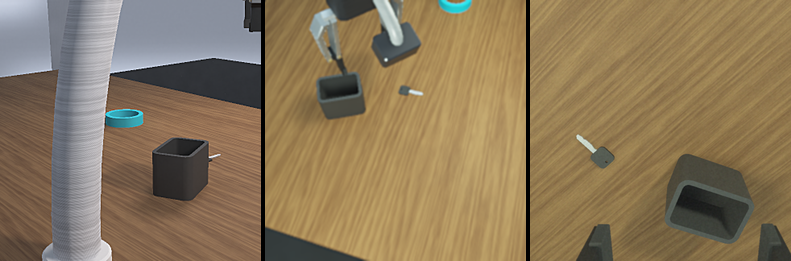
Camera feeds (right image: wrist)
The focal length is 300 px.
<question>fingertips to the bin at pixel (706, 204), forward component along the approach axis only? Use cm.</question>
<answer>The bin at pixel (706, 204): 26.2 centimeters.</answer>
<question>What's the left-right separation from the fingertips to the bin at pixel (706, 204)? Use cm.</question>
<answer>Roughly 2.9 centimeters right.</answer>
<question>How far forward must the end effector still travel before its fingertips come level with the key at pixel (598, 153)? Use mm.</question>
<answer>265 millimeters or so.</answer>
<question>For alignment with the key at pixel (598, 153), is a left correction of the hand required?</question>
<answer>yes</answer>
